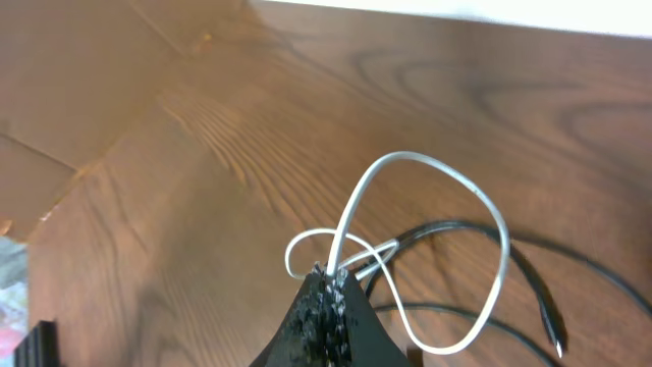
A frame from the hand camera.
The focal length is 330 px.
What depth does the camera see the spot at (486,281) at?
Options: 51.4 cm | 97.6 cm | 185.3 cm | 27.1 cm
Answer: 27.1 cm
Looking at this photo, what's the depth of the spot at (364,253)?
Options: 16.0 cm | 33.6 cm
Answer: 33.6 cm
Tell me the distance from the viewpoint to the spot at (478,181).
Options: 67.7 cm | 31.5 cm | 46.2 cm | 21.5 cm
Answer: 31.5 cm
